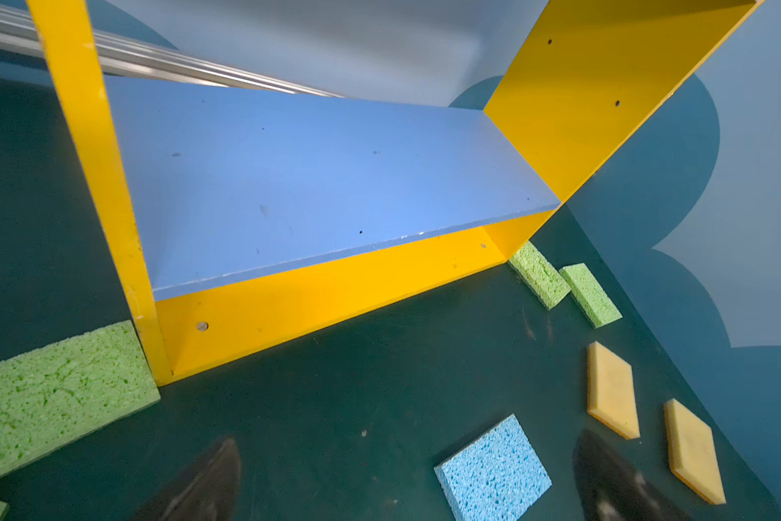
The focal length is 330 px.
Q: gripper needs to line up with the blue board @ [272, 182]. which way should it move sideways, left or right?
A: left
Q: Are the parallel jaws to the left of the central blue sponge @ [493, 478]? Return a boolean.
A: true
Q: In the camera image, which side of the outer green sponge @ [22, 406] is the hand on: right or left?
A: right
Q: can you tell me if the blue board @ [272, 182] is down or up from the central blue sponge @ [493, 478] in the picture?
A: up
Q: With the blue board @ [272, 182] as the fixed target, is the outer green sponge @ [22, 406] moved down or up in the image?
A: up
